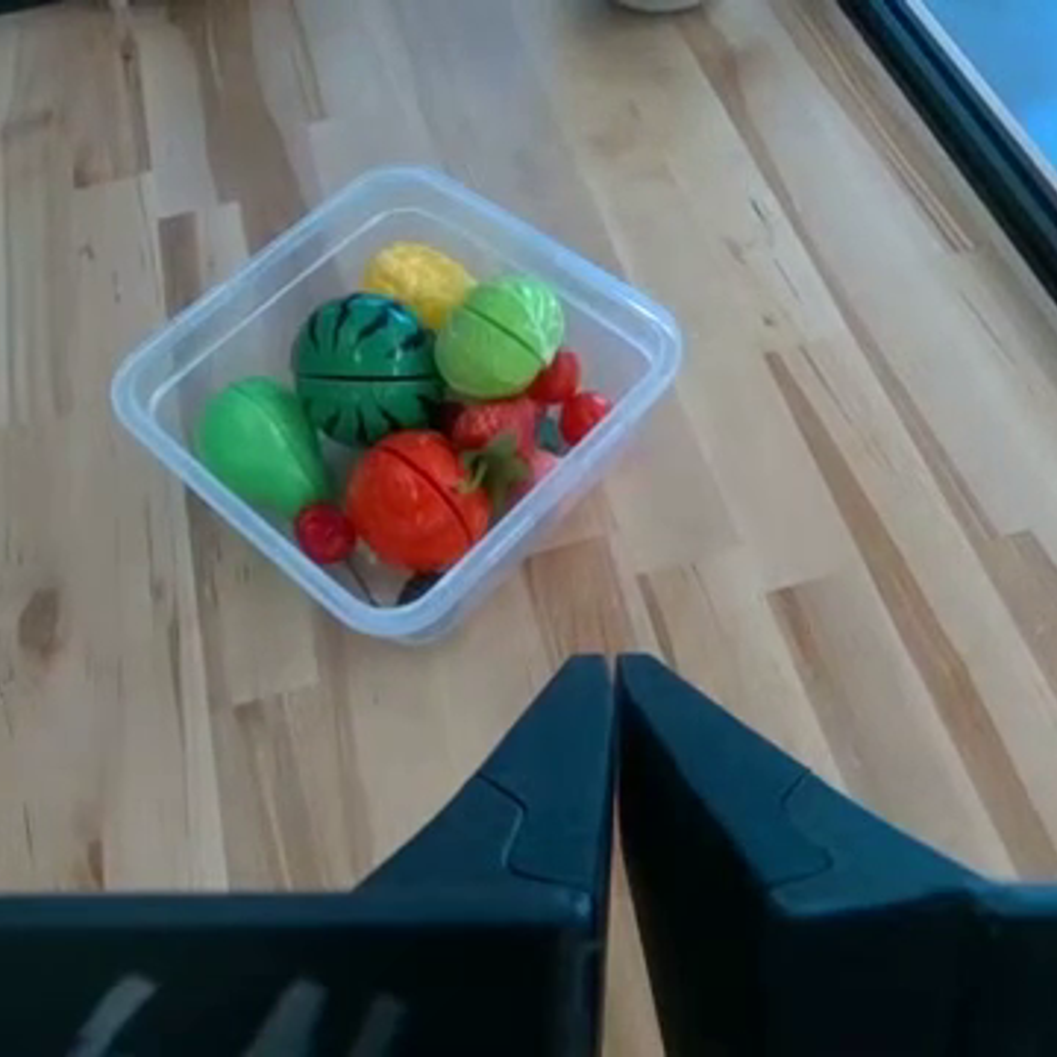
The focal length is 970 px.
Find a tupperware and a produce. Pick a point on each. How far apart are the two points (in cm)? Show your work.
Tupperware: at (174, 350), depth: about 39.6 cm
Produce: at (409, 412), depth: about 37.1 cm
Offset in the image plane: about 10.4 cm
Depth offset = 39.6 - 37.1 = 2.5 cm
Straight-line distance = sqrt(offset in the image plane^2 + depth offset^2) = sqrt(10.4^2 + 2.5^2) = 10.7 cm
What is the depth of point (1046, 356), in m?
0.429
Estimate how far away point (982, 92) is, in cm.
48.8
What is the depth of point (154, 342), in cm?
38.8
